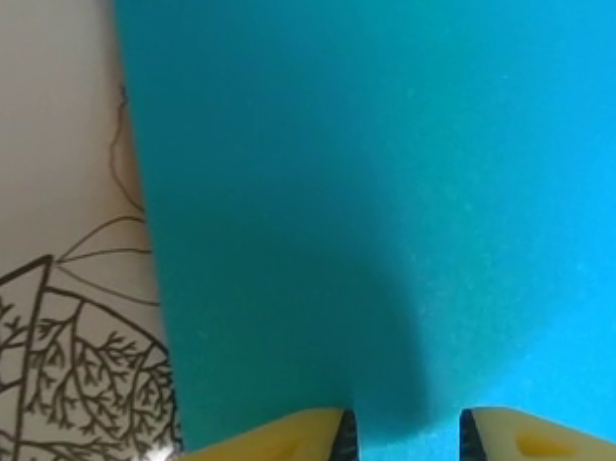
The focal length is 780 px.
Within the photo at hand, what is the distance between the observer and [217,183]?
0.088 m

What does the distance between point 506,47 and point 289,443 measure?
52mm

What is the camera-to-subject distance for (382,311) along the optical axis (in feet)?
0.324

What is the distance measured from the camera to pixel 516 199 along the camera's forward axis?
99 millimetres

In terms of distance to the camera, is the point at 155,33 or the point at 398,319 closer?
the point at 155,33

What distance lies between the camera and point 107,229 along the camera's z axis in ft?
0.291

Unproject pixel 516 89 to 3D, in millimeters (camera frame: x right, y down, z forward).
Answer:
(26, -18, 94)

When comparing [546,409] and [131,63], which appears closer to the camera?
[131,63]

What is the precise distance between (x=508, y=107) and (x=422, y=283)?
2.5cm

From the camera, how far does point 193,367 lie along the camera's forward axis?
0.096 meters

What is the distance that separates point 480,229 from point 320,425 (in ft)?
0.105

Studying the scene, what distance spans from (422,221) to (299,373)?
0.024 meters

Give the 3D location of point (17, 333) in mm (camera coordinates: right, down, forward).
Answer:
(-31, 11, 89)

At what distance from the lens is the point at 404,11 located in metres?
0.086

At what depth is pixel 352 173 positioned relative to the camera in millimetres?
91

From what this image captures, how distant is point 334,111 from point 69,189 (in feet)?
0.096

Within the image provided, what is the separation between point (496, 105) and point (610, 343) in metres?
0.043

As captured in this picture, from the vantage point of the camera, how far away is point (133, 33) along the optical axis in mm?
80

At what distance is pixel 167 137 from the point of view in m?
0.085

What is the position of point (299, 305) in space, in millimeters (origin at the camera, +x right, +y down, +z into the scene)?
(-1, 9, 96)
